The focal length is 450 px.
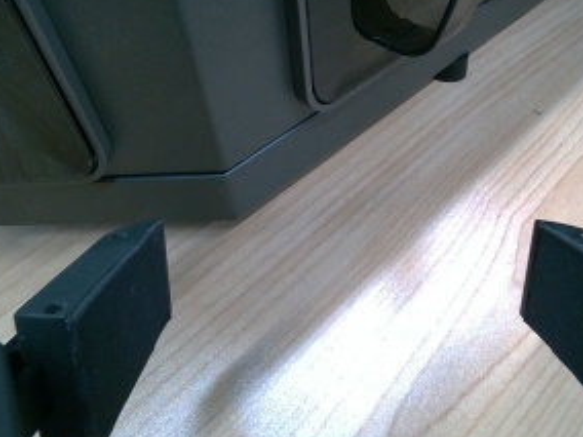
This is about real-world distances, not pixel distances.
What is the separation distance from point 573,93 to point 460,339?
0.627ft

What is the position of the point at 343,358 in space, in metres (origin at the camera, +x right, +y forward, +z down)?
(0.020, 0.170, 0.053)

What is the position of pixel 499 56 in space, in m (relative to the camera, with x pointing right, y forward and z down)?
(0.145, 0.303, -0.113)

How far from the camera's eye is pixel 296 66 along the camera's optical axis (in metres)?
0.182

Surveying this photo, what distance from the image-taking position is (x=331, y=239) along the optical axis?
0.210 metres

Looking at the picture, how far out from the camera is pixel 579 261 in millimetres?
79

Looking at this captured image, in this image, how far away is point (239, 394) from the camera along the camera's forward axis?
165 mm

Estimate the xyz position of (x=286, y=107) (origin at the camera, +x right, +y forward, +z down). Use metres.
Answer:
(-0.002, 0.193, -0.048)

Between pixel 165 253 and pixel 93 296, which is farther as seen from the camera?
pixel 165 253

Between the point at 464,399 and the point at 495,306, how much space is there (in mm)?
42

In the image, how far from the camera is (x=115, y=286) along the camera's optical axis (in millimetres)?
78

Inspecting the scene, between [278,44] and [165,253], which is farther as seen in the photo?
[278,44]

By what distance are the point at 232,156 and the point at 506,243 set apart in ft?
0.415

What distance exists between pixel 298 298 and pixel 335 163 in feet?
0.287

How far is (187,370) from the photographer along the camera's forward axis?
0.174 m

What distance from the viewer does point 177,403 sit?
165 mm

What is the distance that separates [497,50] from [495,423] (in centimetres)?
25.9

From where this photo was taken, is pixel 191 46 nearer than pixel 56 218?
Yes

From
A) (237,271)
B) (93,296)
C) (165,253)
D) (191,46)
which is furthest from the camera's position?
(237,271)

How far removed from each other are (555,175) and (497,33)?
15.2 cm

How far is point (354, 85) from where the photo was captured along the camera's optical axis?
8.30 inches

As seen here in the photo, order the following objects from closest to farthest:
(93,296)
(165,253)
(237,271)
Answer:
(93,296), (165,253), (237,271)

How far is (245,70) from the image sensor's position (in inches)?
6.58
